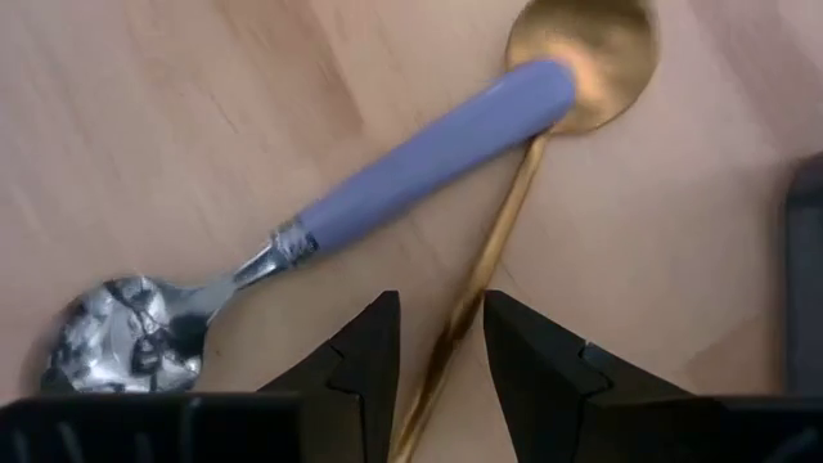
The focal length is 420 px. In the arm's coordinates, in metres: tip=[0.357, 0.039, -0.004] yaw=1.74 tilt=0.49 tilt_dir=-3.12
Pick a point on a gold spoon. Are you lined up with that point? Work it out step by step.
Gold spoon: pixel (593, 34)
Spot straight below the gripper: (441, 302)
Offset right in the image ≈ 0.044 m
Offset up in the image ≈ 0.077 m
Image right, in the arm's axes = (cos(yaw), sin(yaw)) = (cos(1.74), sin(1.74)) = (-0.168, 0.986)
Image up, in the arm's axes = (-sin(yaw), cos(yaw)) = (-0.986, -0.168)
Move = offset right × image right + offset up × image up = 0.044 × (-0.168, 0.986) + 0.077 × (-0.986, -0.168) = (-0.083, 0.030) m
Target = tip + move = (0.357, 0.039) + (-0.083, 0.030) = (0.274, 0.069) m
Distance to move = √((-0.083)² + 0.030²) = 0.088 m
Lined up (within 0.02 m)? 0.088 ≥ 0.02, so no
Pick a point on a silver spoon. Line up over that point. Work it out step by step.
Silver spoon: pixel (124, 345)
Spot straight below the gripper: (441, 302)
Offset right in the image ≈ -0.082 m
Offset up in the image ≈ -0.010 m
Image right, in the arm's axes = (cos(yaw), sin(yaw)) = (cos(1.74), sin(1.74)) = (-0.168, 0.986)
Image up, in the arm's axes = (-sin(yaw), cos(yaw)) = (-0.986, -0.168)
Move = offset right × image right + offset up × image up = -0.082 × (-0.168, 0.986) + (-0.010) × (-0.986, -0.168) = (0.024, -0.079) m
Target = tip + move = (0.357, 0.039) + (0.024, -0.079) = (0.381, -0.040) m
Distance to move = √(0.024² + (-0.079)²) = 0.083 m
Lined up already (within 0.02 m)? 0.083 ≥ 0.02, so no
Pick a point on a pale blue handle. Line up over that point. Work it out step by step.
Pale blue handle: pixel (527, 102)
Spot straight below the gripper: (441, 302)
Offset right in the image ≈ 0.023 m
Offset up in the image ≈ 0.056 m
Image right, in the arm's axes = (cos(yaw), sin(yaw)) = (cos(1.74), sin(1.74)) = (-0.168, 0.986)
Image up, in the arm's axes = (-sin(yaw), cos(yaw)) = (-0.986, -0.168)
Move = offset right × image right + offset up × image up = 0.023 × (-0.168, 0.986) + 0.056 × (-0.986, -0.168) = (-0.059, 0.013) m
Target = tip + move = (0.357, 0.039) + (-0.059, 0.013) = (0.298, 0.052) m
Distance to move = √((-0.059)² + 0.013²) = 0.060 m
Lined up already (within 0.02 m)? 0.060 ≥ 0.02, so no
